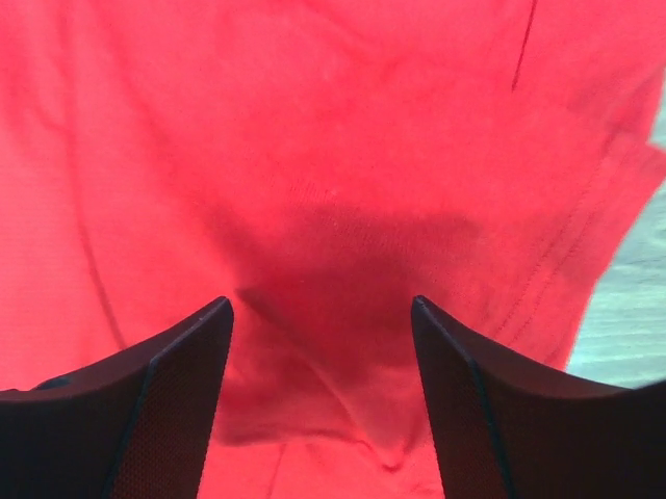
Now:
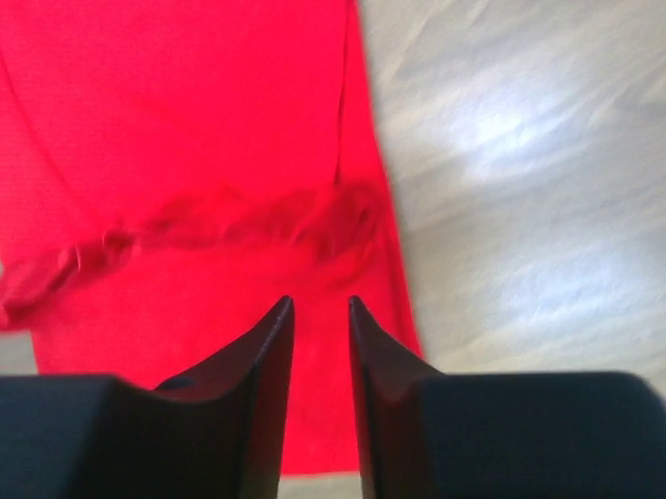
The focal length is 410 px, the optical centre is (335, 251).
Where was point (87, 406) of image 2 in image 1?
on the gripper
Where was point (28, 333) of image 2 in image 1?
out of view
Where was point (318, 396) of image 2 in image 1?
out of view
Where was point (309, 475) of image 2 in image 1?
out of view
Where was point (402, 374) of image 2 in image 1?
on the gripper
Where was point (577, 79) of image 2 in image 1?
out of view
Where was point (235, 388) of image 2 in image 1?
on the gripper
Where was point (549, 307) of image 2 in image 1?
out of view
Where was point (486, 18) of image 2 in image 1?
out of view
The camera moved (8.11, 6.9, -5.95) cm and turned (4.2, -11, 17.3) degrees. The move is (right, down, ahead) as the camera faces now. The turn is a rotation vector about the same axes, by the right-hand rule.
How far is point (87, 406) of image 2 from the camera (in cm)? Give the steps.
In image 1: it moves with the camera, so can't triangulate
Estimated depth ≈ 3.3 cm
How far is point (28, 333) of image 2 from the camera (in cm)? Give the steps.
In image 1: out of view, so can't triangulate
Estimated depth ≈ 28.2 cm
